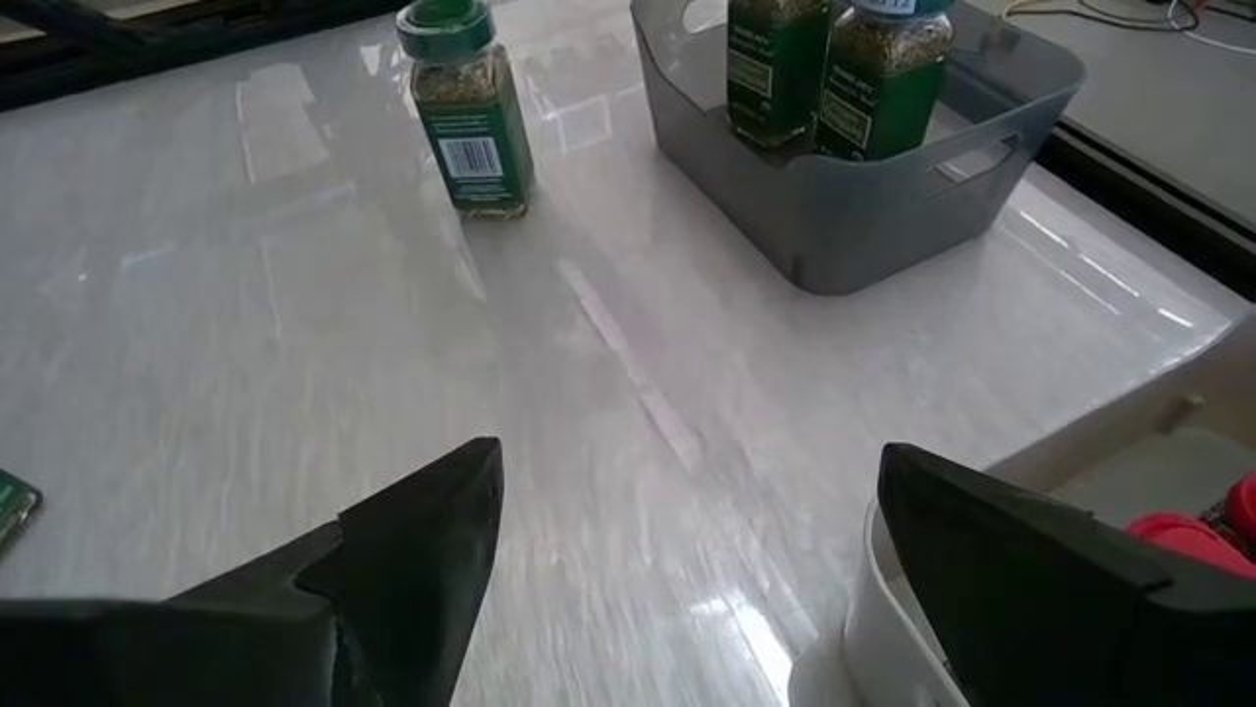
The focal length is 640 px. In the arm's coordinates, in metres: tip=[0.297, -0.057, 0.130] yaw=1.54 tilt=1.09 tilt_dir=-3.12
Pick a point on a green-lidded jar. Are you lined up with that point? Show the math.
Green-lidded jar: pixel (466, 107)
Where the gripper would land, going straight down: (701, 682)
Error right in the picture ≈ -0.096 m
Error up in the picture ≈ 0.235 m
Picture right, in the arm's axes = (cos(yaw), sin(yaw)) = (cos(1.54), sin(1.54)) = (0.031, 1.000)
Picture up, in the arm's axes = (-sin(yaw), cos(yaw)) = (-1.000, 0.031)
Move = error right · picture right + error up · picture up = -0.096 · (0.031, 1.000) + 0.235 · (-1.000, 0.031) = (-0.238, -0.089) m
Goal = tip + move = (0.297, -0.057) + (-0.238, -0.089) = (0.059, -0.146) m
Distance to move = √((-0.238)² + (-0.089)²) = 0.254 m
Lined up (within 0.02 m)? 0.254 ≥ 0.02, so no
